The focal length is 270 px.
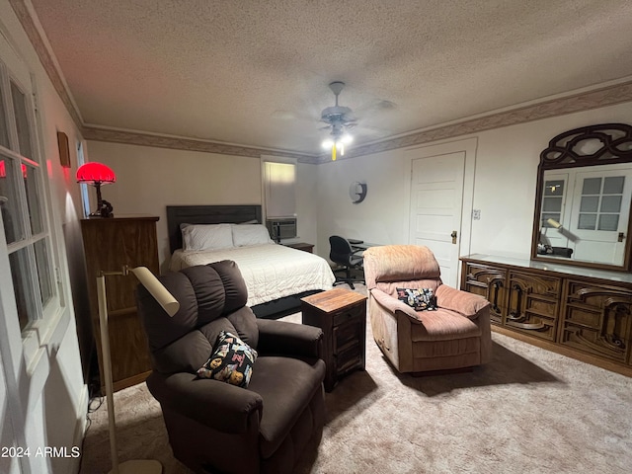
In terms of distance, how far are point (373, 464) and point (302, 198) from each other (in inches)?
176

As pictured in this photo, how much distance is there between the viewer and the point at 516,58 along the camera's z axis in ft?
6.31

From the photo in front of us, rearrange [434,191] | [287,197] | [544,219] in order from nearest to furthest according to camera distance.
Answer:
[544,219] < [434,191] < [287,197]

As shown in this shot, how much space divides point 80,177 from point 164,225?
1.97 meters

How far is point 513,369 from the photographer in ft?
7.39

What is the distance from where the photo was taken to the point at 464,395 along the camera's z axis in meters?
1.96

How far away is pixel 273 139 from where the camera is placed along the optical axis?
4270 mm

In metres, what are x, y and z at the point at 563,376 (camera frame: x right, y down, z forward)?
(1.94, 1.10, 2.15)

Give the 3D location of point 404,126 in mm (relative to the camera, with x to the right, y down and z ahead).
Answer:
(1158, -1443, 3600)

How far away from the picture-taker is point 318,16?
4.79ft

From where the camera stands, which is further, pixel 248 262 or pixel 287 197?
pixel 287 197

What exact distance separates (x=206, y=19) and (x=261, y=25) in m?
0.29

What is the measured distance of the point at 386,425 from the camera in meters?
1.71

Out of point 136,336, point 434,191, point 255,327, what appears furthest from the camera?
point 434,191

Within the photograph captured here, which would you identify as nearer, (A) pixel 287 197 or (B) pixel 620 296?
(B) pixel 620 296

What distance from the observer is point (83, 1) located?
4.40ft

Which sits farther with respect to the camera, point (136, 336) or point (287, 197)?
point (287, 197)

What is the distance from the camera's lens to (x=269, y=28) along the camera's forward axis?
1.55 m

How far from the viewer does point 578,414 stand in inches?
70.0

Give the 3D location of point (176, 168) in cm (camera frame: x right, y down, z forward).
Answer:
(-206, -101, 405)

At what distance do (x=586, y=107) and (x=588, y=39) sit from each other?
1.08m

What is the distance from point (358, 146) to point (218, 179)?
2372 millimetres

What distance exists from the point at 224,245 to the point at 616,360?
13.9 ft
